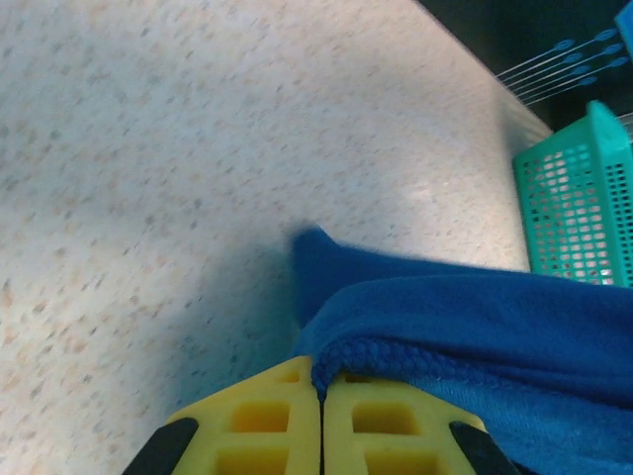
Operator: to point at the blue cloth at 526,350 how must the gripper move in left right and up down
Robot: Right by 46 millimetres, up by 12 millimetres.
